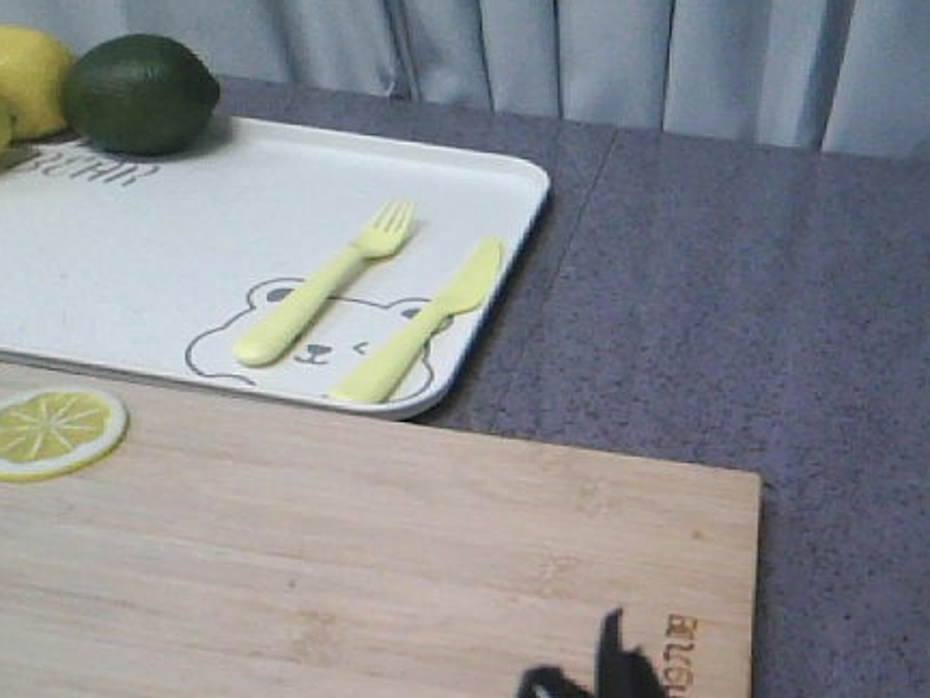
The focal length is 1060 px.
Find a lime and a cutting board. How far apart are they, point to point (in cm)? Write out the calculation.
Lime: pixel (138, 91), depth: about 61.4 cm
Cutting board: pixel (205, 671), depth: about 33.8 cm
Difference across the image: about 30.6 cm
Depth difference = 61.4 - 33.8 = 27.6 cm
Total distance = sqrt(difference across the image^2 + depth difference^2) = sqrt(30.6^2 + 27.6^2) = 41.2 cm
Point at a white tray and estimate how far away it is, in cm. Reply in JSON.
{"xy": [76, 257], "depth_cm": 55.8}
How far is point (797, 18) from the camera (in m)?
0.671
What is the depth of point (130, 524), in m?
0.388
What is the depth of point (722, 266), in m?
0.596
